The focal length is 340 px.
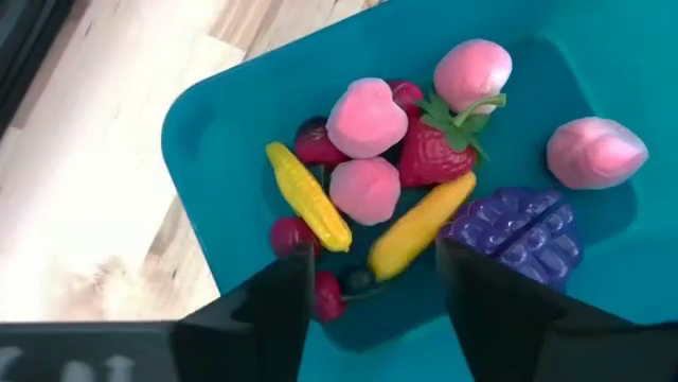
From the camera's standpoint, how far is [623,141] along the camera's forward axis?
131mm

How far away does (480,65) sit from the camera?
138 millimetres

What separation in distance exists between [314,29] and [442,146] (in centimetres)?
9.3

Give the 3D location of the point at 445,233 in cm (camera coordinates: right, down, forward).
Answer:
(3.9, 1.5, 13.1)

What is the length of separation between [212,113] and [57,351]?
0.281 feet

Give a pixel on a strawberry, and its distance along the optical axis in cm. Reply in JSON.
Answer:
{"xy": [436, 155], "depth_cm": 13.4}

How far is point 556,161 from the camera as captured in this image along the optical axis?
152 mm

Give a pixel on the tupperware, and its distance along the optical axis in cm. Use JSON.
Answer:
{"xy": [213, 127], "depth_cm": 11.4}

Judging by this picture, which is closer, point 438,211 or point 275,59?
point 275,59

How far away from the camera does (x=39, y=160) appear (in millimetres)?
172

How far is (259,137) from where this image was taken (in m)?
0.137

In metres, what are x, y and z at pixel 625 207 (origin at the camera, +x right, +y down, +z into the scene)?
(0.131, 0.006, 0.157)

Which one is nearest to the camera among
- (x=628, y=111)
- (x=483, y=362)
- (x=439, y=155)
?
(x=483, y=362)

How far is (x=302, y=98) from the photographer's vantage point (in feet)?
0.416

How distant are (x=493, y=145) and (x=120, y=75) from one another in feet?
0.627

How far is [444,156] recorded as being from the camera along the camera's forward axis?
0.134m

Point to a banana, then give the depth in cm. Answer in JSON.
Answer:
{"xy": [421, 224], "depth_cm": 14.6}

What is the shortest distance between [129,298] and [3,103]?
11.5cm

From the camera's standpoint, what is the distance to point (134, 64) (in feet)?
0.574

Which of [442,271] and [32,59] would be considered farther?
[32,59]
